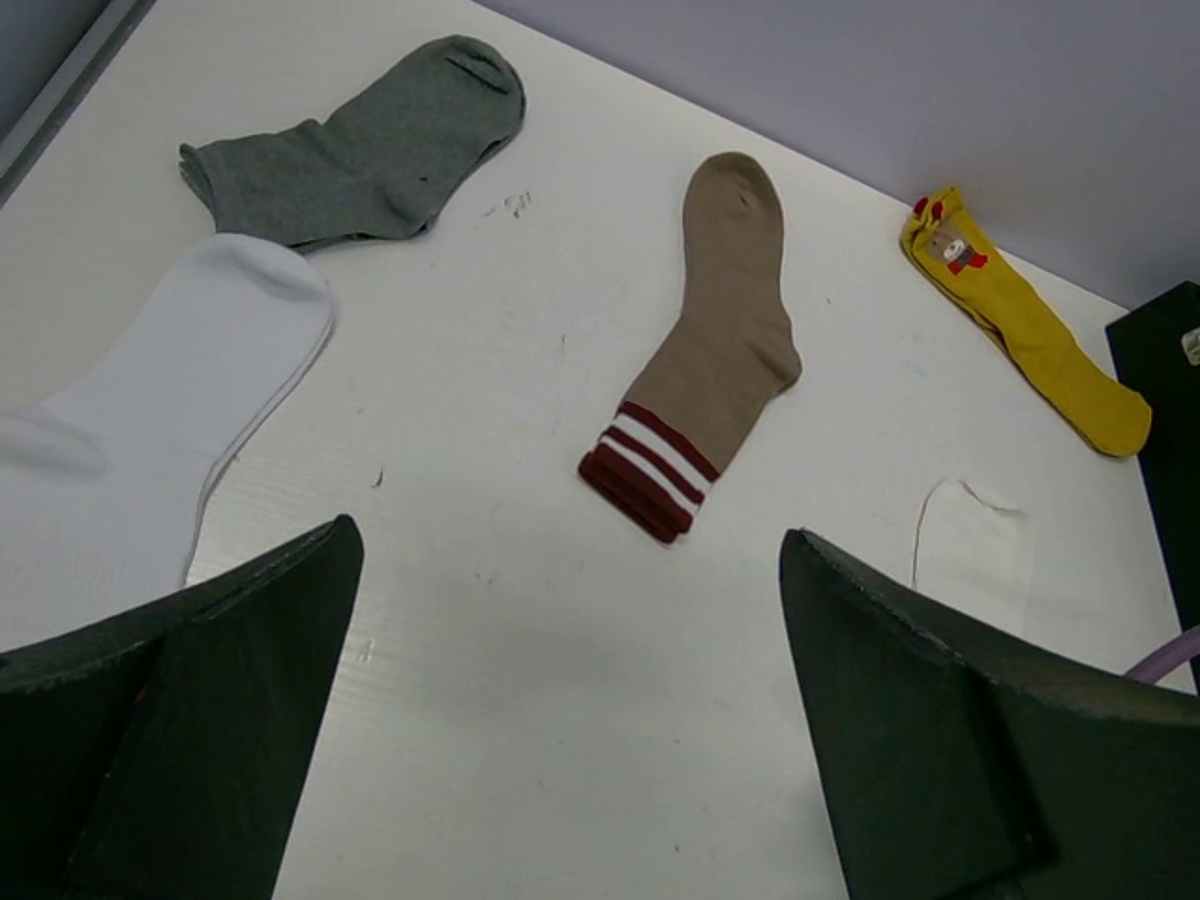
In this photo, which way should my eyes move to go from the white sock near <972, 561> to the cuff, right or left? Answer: left
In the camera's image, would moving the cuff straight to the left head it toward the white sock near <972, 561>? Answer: no
